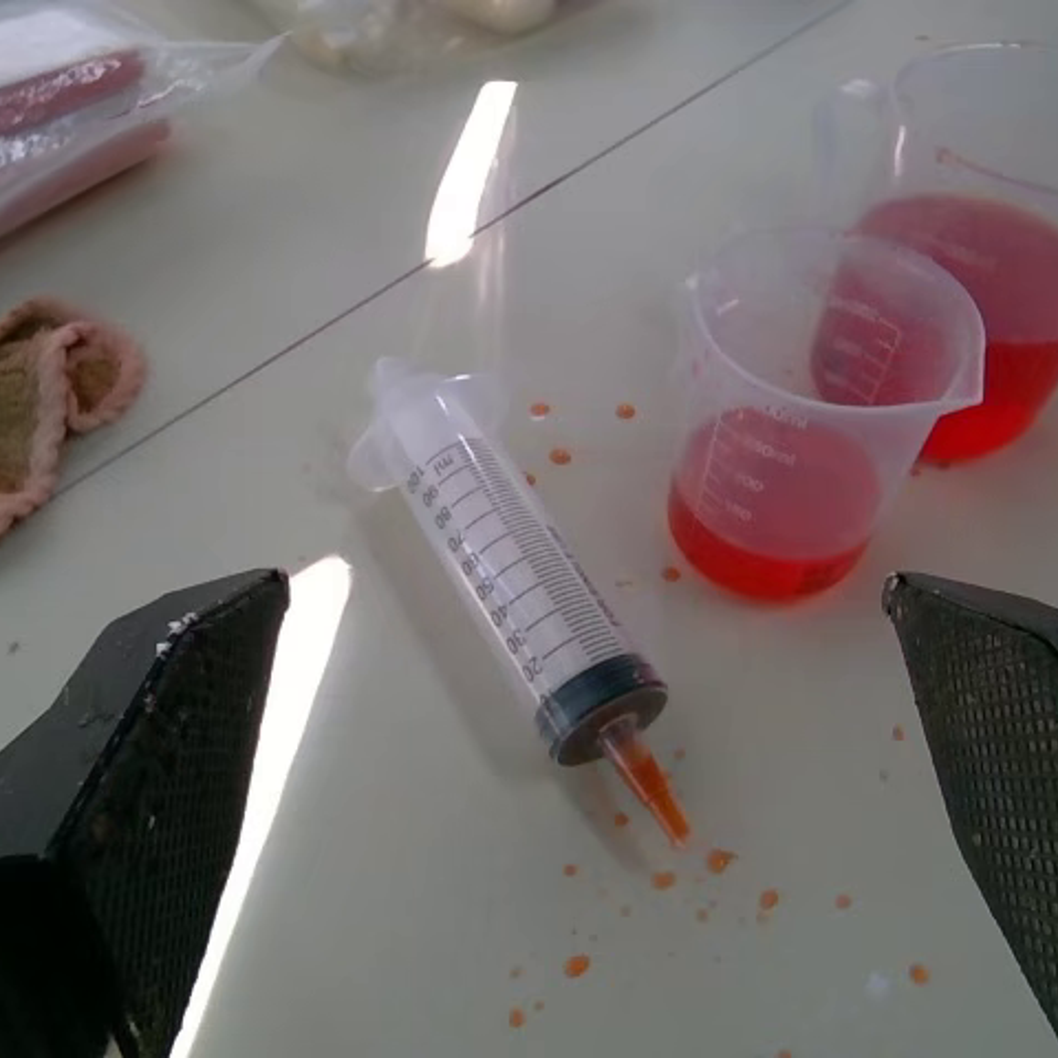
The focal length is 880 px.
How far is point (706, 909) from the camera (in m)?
0.219
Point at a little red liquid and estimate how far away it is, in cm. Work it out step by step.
Location: (770, 505)
Endpoints: (674, 473), (866, 538)
Size in the image = sqrt((866 - 674)^2 + (538 - 473)^2) = 203 px
True size: about 6.1 cm
Depth = focal length * true size / size in the image = 880 * 6.1 / 203 = 26.4 cm
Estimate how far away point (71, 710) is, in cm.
6.7
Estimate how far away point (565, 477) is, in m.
0.310
